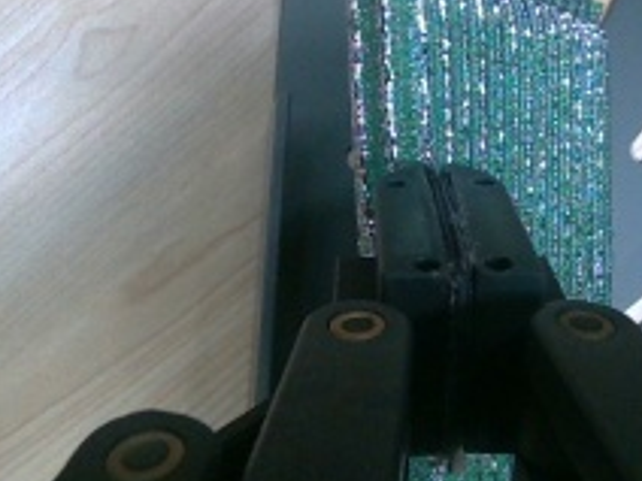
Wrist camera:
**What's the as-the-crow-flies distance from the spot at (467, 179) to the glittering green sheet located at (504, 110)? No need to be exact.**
2 in

